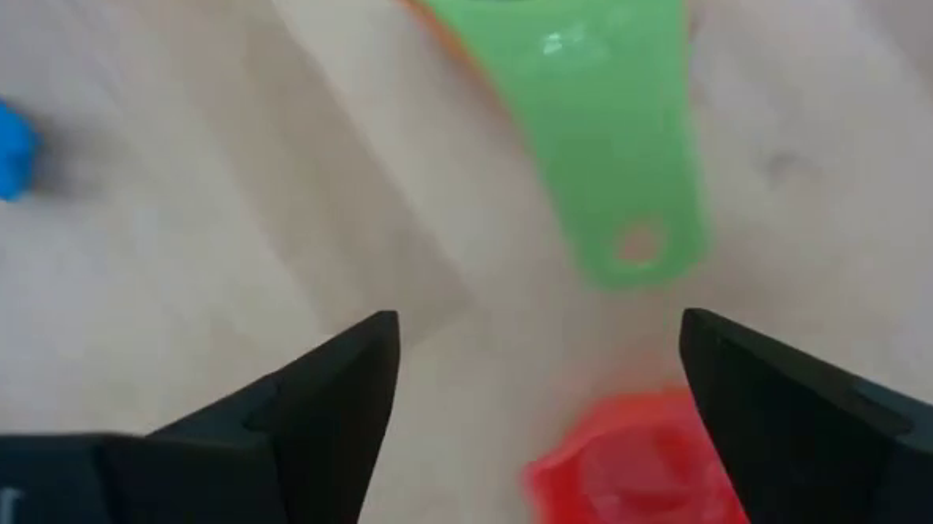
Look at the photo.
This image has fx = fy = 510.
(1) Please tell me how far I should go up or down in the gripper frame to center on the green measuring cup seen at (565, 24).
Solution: Up 6.1 centimeters.
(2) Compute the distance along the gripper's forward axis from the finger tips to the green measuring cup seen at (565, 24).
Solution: 1.7 centimeters.
